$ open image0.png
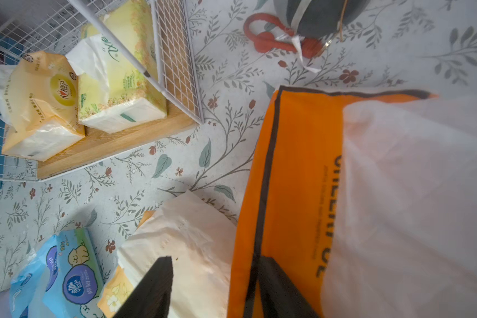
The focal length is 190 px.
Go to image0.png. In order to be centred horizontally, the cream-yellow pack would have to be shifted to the right.
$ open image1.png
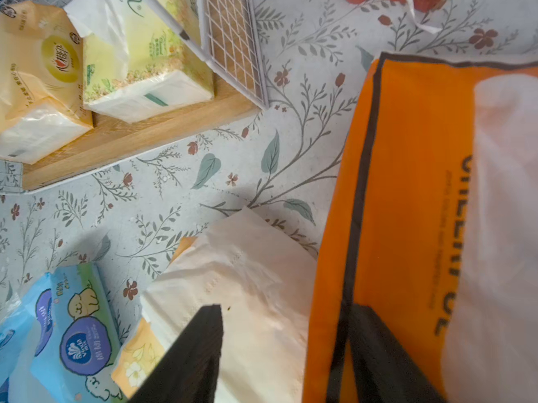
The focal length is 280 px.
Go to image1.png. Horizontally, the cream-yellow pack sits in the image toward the left.
